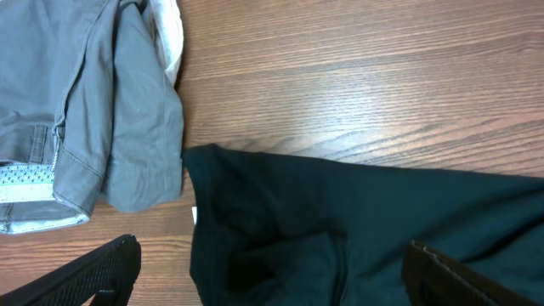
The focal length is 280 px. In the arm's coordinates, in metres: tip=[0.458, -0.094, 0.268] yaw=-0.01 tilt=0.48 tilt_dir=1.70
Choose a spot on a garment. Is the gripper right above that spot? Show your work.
Garment: at (310, 222)
Going straight down, the gripper lands at: (286, 184)
Offset right in the picture ≈ 0.031 m
Offset up in the picture ≈ -0.049 m
Picture right, in the arm's axes = (cos(yaw), sin(yaw)) = (cos(-0.01), sin(-0.01)) = (1.000, -0.010)
Picture up, in the arm's axes = (-sin(yaw), cos(yaw)) = (0.010, 1.000)
Move = offset right * picture right + offset up * picture up = 0.031 * (1.000, -0.010) + (-0.049) * (0.010, 1.000) = (0.031, -0.049) m
Goal = tip + move = (0.458, -0.094) + (0.031, -0.049) = (0.489, -0.143) m
Length of the move = sqrt(0.031^2 + (-0.049)^2) = 0.058 m
Lined up (within 0.02 m)? 0.058 >= 0.02, so no
